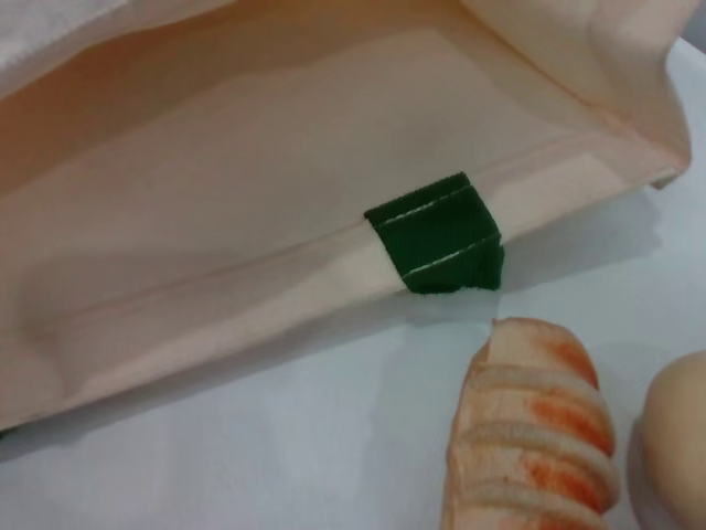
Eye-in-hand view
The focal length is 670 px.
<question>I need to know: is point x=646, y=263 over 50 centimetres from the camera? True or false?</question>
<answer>false</answer>
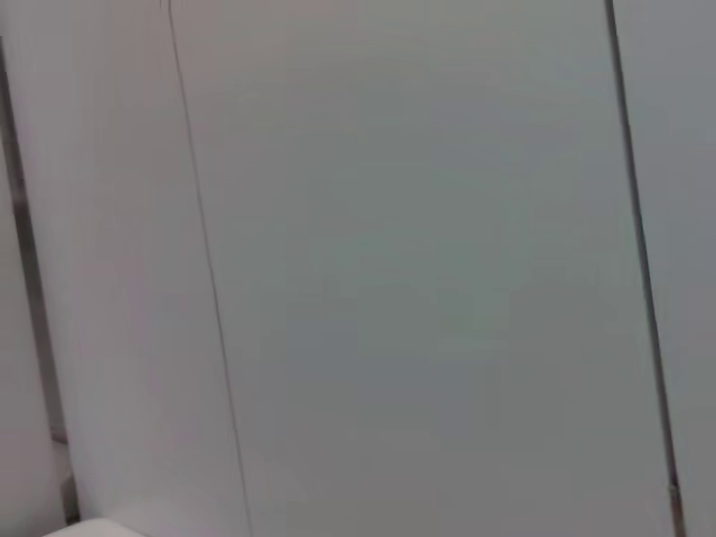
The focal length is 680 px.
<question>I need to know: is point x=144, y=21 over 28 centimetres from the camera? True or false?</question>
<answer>true</answer>
